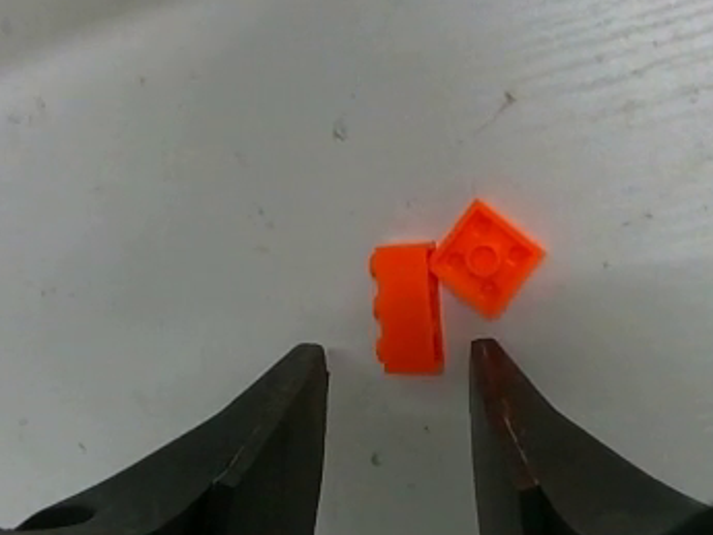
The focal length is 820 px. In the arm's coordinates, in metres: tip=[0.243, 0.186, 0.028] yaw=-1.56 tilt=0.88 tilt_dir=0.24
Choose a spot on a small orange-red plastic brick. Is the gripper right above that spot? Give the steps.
Small orange-red plastic brick: pixel (488, 257)
Spot straight below the gripper: (398, 358)
Error right in the picture ≈ 0.016 m
Error up in the picture ≈ 0.018 m
Picture right, in the arm's axes = (cos(yaw), sin(yaw)) = (cos(-1.56), sin(-1.56)) = (0.011, -1.000)
Picture up, in the arm's axes = (-sin(yaw), cos(yaw)) = (1.000, 0.011)
Move = error right · picture right + error up · picture up = 0.016 · (0.011, -1.000) + 0.018 · (1.000, 0.011) = (0.018, -0.016) m
Target = tip + move = (0.243, 0.186) + (0.018, -0.016) = (0.261, 0.170) m
Distance to move = √(0.018² + (-0.016)²) = 0.024 m
Lined up (within 0.02 m)? 0.024 ≥ 0.02, so no
